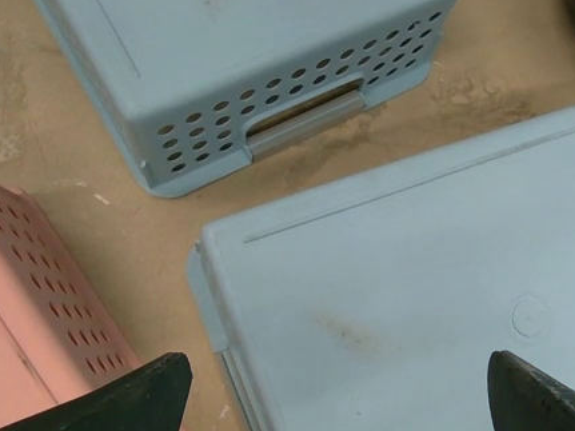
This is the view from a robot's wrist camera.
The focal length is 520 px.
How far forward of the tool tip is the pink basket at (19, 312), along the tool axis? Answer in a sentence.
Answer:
The approach depth from the fingertips to the pink basket at (19, 312) is about 4.6 cm.
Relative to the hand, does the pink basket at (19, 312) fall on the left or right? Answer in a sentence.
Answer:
To grasp the pink basket at (19, 312), the jaws have to slide left.
